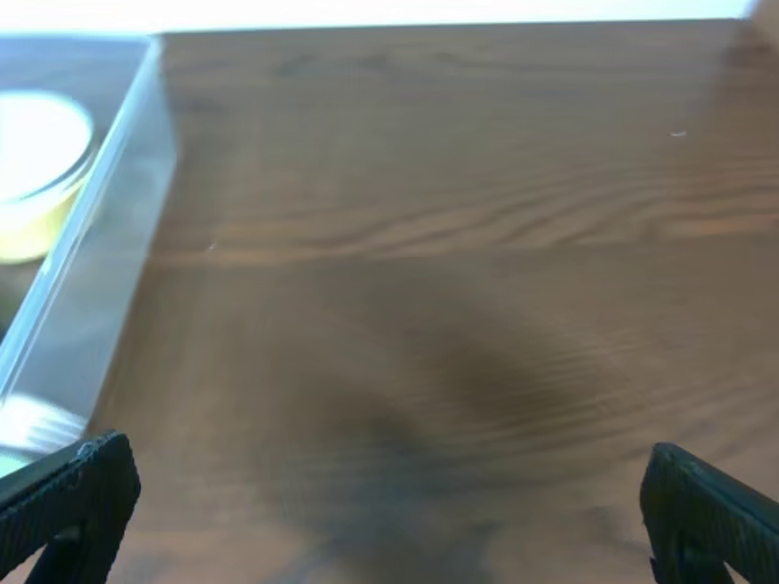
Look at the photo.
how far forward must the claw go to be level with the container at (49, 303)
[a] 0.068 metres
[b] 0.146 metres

b

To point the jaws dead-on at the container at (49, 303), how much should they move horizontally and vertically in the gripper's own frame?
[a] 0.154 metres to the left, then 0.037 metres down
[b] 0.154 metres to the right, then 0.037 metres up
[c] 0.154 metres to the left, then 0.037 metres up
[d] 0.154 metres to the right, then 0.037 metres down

a

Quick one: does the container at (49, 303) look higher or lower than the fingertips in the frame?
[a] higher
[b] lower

a

